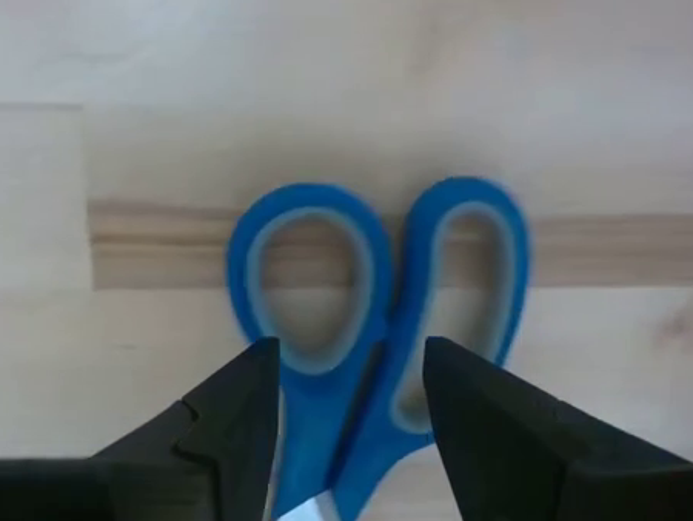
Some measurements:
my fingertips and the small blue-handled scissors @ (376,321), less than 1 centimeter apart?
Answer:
No.
